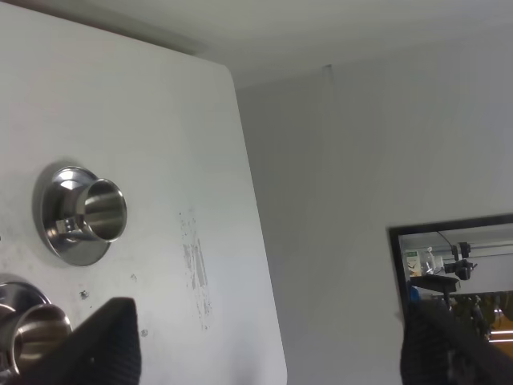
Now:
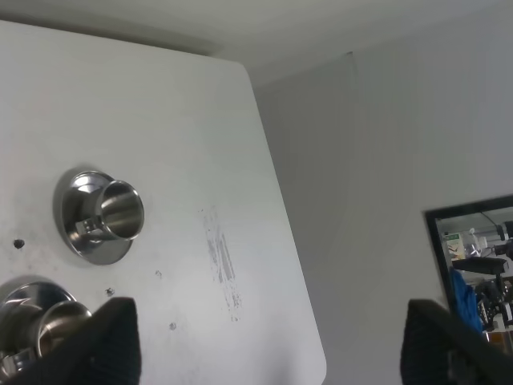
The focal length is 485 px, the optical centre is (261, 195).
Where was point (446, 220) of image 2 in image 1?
[407, 236]
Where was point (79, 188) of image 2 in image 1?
[61, 184]
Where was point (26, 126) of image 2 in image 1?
[10, 114]
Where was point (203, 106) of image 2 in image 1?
[187, 107]
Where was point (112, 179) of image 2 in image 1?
[96, 177]
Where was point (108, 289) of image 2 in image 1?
[83, 292]
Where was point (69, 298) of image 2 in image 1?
[44, 300]
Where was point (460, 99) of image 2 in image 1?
[431, 121]
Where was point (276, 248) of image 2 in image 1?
[248, 256]
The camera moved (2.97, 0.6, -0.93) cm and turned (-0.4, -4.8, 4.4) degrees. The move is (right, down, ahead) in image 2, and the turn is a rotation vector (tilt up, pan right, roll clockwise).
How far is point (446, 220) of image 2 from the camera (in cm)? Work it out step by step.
Match in image 1: (407, 236)
Lens distortion: small
Without the rotation = (407, 236) rotated by (0.4, 4.8, -4.4) degrees = (455, 221)
Disparity in x = 455 - 446 = 9 px, too small to triangulate
Estimated depth ≈ 140.9 cm
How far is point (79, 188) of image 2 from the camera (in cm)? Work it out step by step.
Match in image 1: (61, 184)
Lens distortion: small
Without the rotation = (61, 184) rotated by (0.4, 4.8, -4.4) degrees = (107, 194)
Disparity in x = 107 - 79 = 28 px
Pixels from centre = 107 - 261 = -154 px
Depth = (focal length * move right - pixels from centre * move ahead) / disparity = (485 * 2.97 - (-154) * (-0.93)) / 28 = (1440.45 - 143.22) / 28 = 1297.23 / 28 = 46.3 cm
